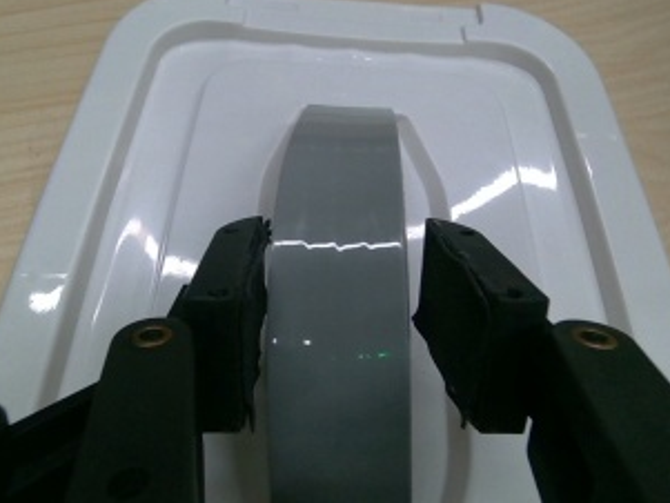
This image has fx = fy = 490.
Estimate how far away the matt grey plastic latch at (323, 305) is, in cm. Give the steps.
True size ~ 2.4 cm
Endpoints: (267, 306), (407, 304)
Size in pixels = sqrt((407 - 267)**2 + (306 - 304)**2) = 140 px
Distance = focal length * true size / size in pixels = 490 * 2.4 / 140 = 8.4 cm
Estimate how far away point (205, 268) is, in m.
0.081
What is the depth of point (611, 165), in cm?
14.8
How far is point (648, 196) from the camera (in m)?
0.155
